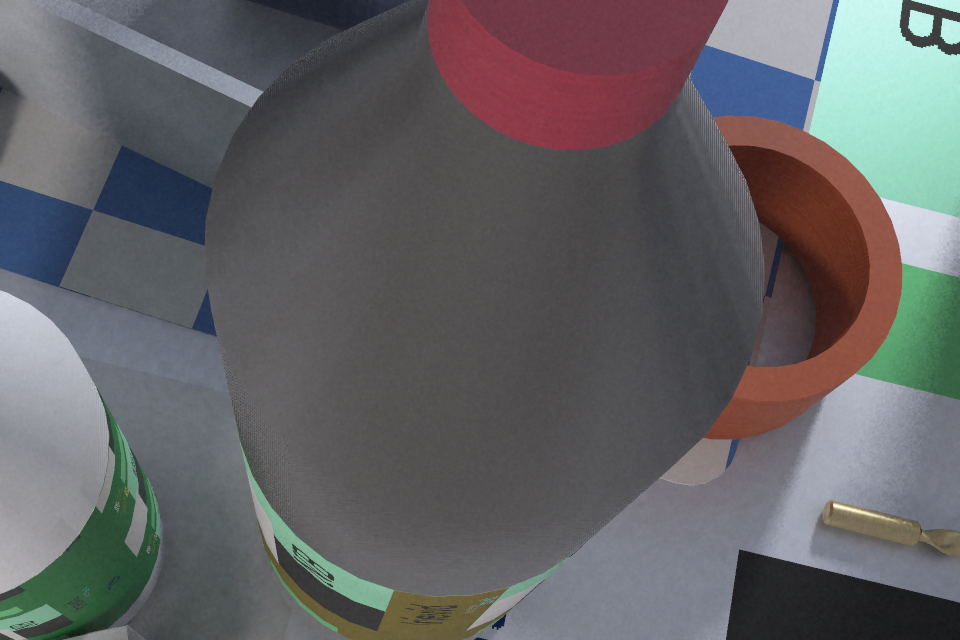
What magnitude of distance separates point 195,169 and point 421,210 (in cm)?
30.4

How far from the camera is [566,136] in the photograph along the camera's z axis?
13.8cm

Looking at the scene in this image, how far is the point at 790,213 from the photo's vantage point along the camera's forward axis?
0.46 meters

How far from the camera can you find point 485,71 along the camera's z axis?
132mm

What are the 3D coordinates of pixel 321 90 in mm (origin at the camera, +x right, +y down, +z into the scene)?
(-21, -31, 177)

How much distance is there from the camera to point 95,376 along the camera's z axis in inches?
16.82

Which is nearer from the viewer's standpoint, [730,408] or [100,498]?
[100,498]

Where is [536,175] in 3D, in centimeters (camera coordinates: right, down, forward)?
(0.6, -1.6, 14.6)

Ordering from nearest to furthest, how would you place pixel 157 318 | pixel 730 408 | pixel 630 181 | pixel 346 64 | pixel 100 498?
pixel 630 181
pixel 346 64
pixel 100 498
pixel 730 408
pixel 157 318

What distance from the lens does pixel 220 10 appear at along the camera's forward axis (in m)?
0.47

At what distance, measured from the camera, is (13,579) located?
281 millimetres

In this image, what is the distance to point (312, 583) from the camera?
0.31m

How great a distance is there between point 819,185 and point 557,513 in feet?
0.89

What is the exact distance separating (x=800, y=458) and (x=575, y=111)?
0.34m

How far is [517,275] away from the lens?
157 mm

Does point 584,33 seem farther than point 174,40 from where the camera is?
No

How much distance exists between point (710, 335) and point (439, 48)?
6.7cm
